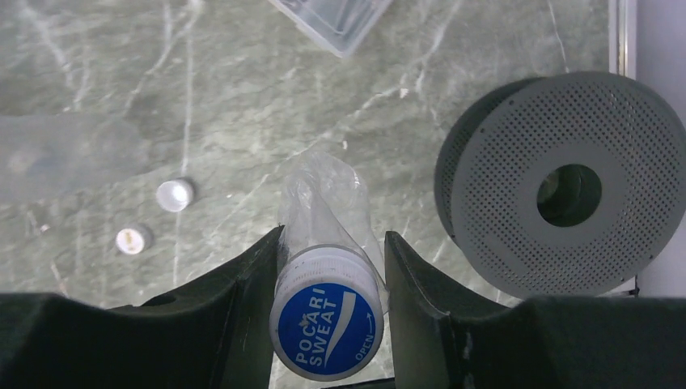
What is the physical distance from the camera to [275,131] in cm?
34.4

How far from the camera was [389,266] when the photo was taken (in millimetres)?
125

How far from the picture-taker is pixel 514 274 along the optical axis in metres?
0.309

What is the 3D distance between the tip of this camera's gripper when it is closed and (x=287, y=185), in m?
0.217

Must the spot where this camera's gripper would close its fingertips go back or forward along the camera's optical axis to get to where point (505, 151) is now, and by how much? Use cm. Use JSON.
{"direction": "forward", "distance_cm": 13.2}

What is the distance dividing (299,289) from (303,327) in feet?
0.037

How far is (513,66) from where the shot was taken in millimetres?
329

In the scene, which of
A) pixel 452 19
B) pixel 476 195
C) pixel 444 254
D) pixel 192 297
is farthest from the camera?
pixel 444 254

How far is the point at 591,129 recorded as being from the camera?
0.278 metres

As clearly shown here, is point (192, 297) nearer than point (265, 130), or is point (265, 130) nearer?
point (192, 297)

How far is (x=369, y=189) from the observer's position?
0.358 metres

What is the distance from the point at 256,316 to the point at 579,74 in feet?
0.956

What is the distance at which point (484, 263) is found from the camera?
30.6cm

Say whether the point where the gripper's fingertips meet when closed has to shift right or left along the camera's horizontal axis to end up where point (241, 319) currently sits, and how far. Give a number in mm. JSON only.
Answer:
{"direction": "left", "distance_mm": 21}

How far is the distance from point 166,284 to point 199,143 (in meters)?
0.164

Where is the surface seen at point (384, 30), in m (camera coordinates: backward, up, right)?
(-0.321, 0.149, 0.033)

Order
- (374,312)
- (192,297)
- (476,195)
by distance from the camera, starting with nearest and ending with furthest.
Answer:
(192,297), (374,312), (476,195)

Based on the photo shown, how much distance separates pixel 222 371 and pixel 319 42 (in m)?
0.274

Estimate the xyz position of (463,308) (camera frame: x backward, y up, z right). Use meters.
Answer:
(-0.070, -0.023, 0.023)

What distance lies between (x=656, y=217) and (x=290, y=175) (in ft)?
1.075

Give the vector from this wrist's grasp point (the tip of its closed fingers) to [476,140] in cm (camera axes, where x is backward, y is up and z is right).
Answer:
(-13.0, 6.0, 10.7)

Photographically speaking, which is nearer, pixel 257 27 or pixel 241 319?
pixel 241 319

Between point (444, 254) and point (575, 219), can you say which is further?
point (444, 254)

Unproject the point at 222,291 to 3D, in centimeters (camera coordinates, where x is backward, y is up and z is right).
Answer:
(-8.0, -2.3, -2.9)

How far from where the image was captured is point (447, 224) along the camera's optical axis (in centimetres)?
36.5

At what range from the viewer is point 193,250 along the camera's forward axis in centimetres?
37.4

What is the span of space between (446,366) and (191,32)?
357 mm
